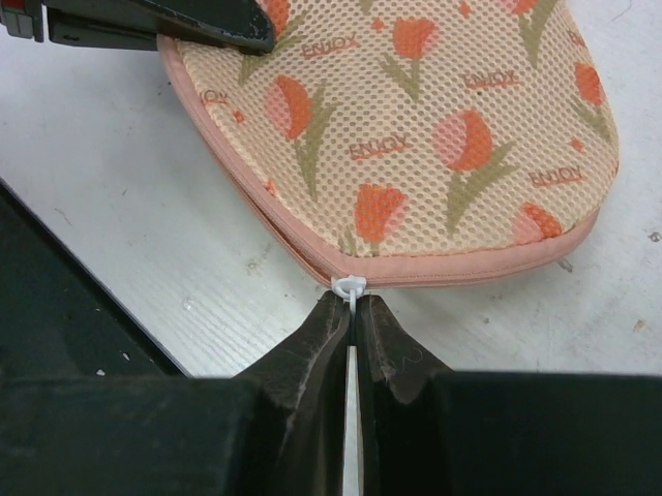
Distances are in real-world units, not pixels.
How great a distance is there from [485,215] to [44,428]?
0.141m

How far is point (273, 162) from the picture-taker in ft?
0.531

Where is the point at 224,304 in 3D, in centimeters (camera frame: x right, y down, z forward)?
(-5.2, 2.8, 22.8)

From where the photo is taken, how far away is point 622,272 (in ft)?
0.650

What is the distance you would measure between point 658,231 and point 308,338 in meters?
0.189

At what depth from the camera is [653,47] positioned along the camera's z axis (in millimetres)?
222

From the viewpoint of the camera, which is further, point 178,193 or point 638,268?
point 178,193

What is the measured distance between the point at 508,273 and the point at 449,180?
38 millimetres

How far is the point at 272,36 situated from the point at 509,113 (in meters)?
0.099

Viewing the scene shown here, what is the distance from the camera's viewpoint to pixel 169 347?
0.228m

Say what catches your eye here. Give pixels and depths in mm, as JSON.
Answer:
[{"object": "bag", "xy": [391, 124], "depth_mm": 164}]

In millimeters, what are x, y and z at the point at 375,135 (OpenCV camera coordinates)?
(17, -41, 163)

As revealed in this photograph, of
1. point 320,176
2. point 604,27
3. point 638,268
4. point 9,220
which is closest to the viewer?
point 320,176

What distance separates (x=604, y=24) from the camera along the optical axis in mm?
229

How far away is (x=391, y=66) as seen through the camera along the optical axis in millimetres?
174

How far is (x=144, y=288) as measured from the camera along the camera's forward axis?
23.8 cm

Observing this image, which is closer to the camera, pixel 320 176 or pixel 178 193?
pixel 320 176

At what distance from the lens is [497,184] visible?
15.6 cm
